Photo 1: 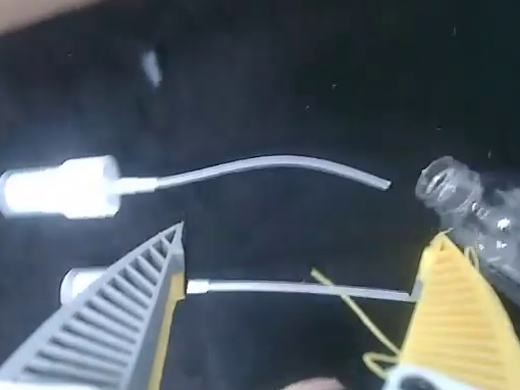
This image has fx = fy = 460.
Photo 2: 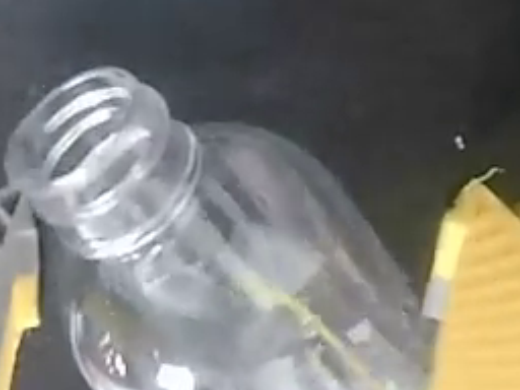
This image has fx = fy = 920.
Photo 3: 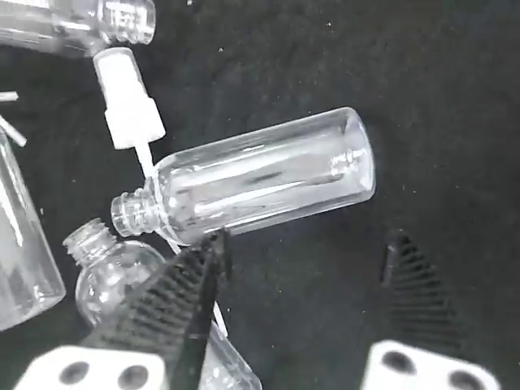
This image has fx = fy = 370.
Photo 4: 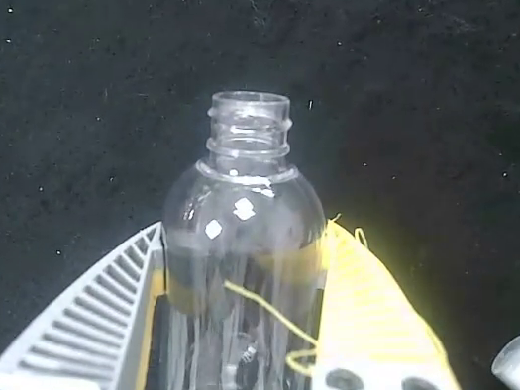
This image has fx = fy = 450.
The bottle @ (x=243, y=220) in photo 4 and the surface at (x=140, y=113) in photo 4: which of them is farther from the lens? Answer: The surface at (x=140, y=113) in photo 4
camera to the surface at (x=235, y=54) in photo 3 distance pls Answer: 17.8 cm
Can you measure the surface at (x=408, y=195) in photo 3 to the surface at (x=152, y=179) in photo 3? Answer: 12.4 cm
